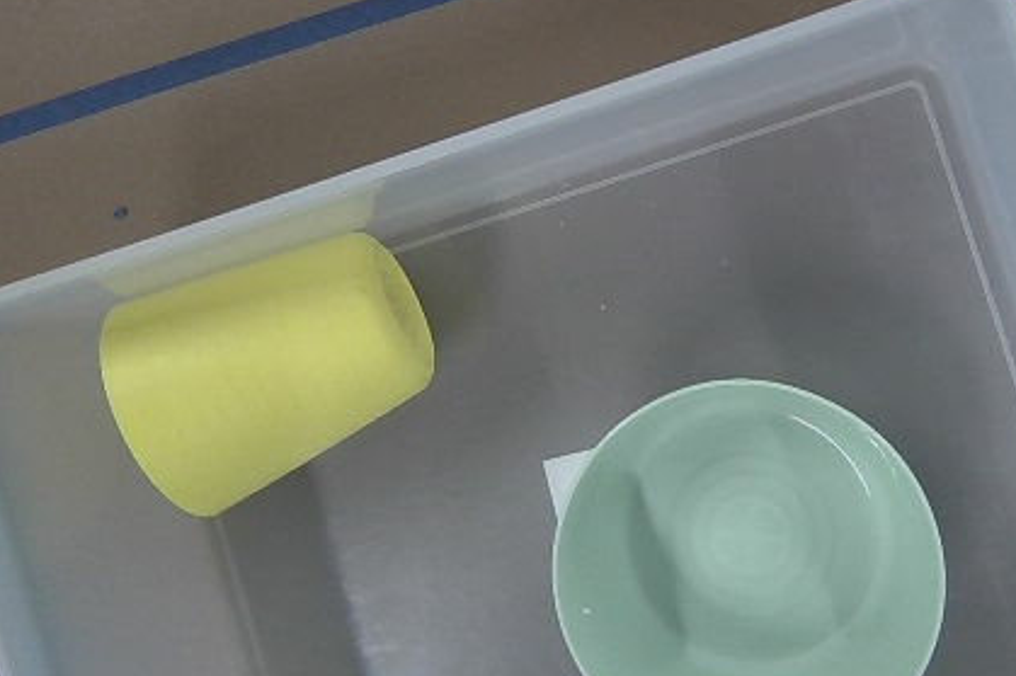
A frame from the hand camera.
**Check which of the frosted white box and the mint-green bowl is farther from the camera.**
the mint-green bowl

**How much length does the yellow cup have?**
around 9.6cm

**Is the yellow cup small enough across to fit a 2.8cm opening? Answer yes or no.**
no

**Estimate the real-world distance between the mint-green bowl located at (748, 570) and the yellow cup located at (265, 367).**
around 17.4cm

